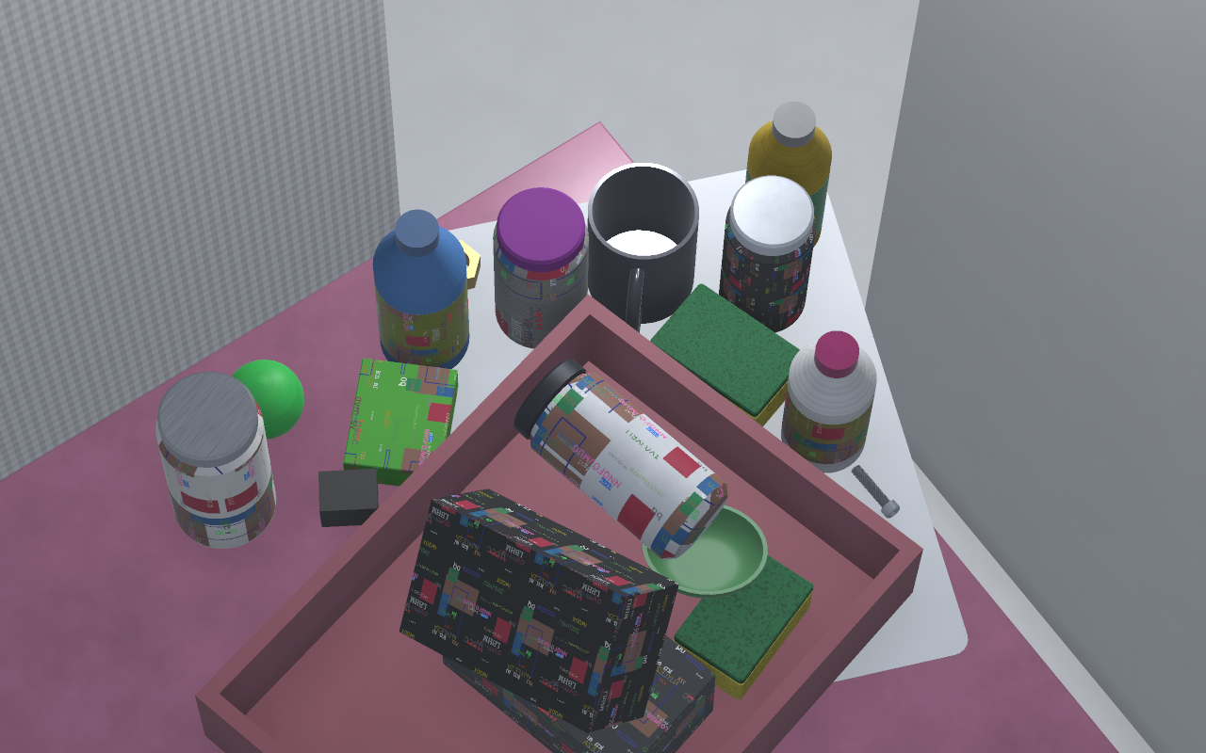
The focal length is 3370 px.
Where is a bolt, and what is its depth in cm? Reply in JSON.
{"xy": [876, 492], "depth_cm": 238.0}
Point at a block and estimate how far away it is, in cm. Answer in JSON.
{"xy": [347, 496], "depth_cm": 235.4}
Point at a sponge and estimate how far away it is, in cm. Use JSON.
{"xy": [745, 626], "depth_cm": 229.9}
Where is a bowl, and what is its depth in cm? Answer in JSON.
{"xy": [717, 558], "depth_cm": 231.8}
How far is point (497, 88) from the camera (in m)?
3.513
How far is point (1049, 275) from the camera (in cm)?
281.2
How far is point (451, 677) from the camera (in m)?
2.319
